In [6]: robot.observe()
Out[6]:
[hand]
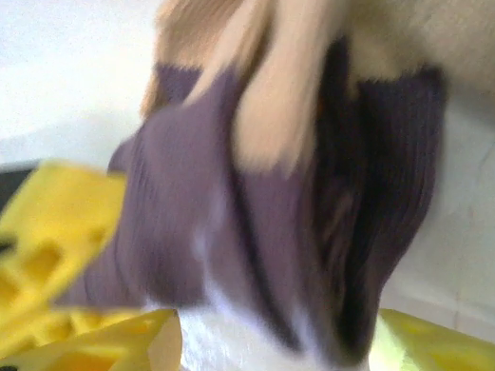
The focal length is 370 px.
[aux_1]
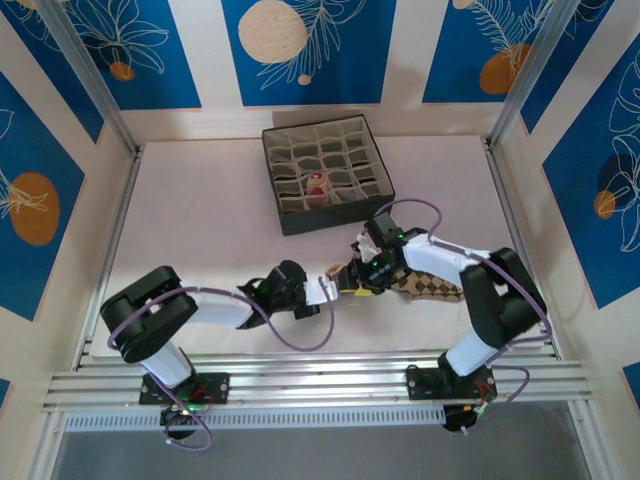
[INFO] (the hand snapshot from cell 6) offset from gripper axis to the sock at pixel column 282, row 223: 0cm right / 4cm up.
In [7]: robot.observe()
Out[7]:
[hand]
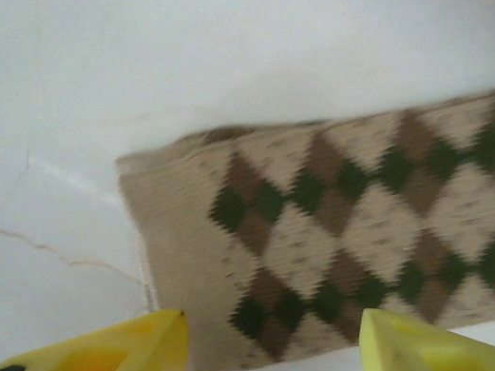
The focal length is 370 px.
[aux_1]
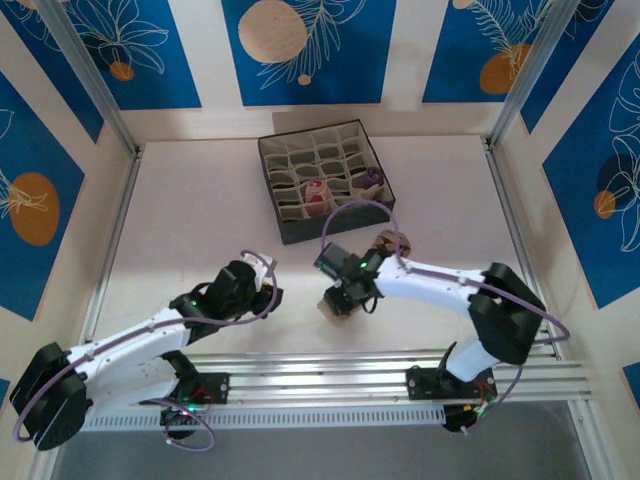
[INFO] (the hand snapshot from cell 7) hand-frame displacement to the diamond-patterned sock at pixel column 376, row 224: 3cm right / 1cm up / 4cm forward.
